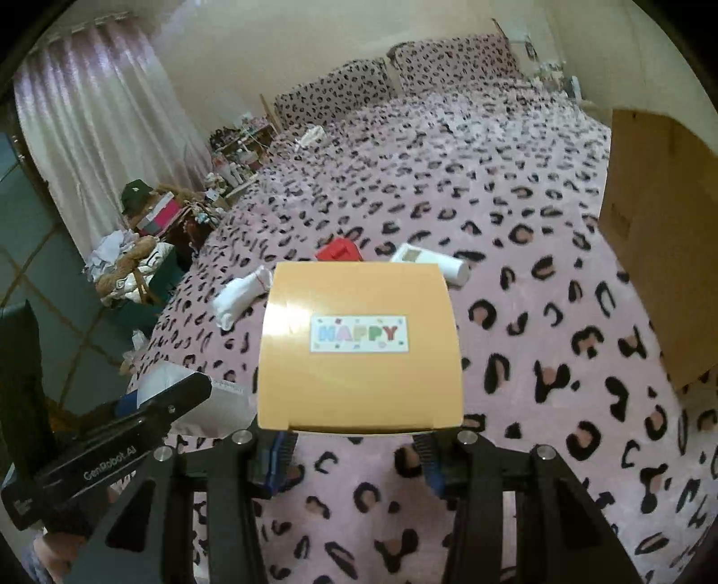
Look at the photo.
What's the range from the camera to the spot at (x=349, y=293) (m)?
0.087 m

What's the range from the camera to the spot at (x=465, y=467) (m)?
0.066 m

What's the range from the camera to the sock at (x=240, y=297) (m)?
0.431 m

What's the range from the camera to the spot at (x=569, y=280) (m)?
0.232 m

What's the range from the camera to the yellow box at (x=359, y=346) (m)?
0.078 m

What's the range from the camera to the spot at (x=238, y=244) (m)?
0.650 m

